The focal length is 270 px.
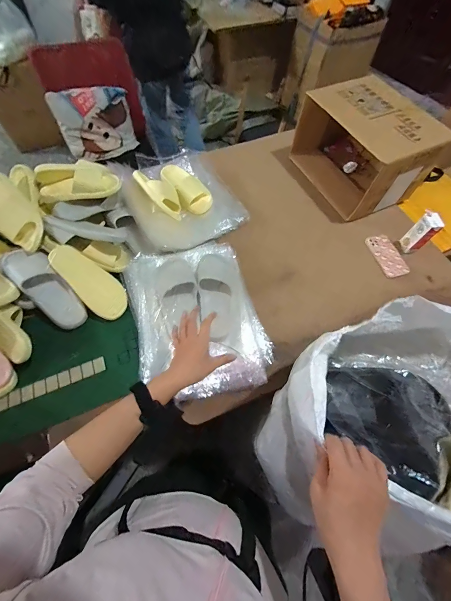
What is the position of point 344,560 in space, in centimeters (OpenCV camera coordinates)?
(11.7, 25.6, 26.5)

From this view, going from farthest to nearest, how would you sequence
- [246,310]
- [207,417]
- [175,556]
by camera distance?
[246,310], [207,417], [175,556]

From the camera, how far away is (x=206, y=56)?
1.90 meters

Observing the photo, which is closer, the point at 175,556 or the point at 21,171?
the point at 175,556

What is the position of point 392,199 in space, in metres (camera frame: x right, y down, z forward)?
(0.565, -0.342, 0.915)

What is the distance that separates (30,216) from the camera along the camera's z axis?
0.83 meters

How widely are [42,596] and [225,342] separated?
1.805 ft

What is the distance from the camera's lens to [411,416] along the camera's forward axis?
424mm

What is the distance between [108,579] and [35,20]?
2.62 metres

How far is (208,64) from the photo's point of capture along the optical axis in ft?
6.39

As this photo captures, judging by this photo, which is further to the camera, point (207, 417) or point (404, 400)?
point (207, 417)

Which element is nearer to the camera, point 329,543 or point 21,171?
point 329,543

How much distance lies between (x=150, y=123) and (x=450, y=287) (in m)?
1.61

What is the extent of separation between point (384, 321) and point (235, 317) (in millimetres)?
351

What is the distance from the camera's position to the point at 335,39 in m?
1.47

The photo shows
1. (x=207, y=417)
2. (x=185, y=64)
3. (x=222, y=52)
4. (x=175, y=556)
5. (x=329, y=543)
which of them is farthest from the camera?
(x=222, y=52)

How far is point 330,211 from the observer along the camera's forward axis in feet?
3.41

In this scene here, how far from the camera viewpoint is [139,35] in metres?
1.19

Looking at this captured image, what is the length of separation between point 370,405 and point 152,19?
1.69 metres

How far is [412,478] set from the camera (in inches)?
15.71

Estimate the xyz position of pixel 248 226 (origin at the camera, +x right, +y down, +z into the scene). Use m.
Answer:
(0.093, -0.306, 1.110)

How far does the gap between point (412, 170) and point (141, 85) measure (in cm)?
126.0

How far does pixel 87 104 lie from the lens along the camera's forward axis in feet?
4.05
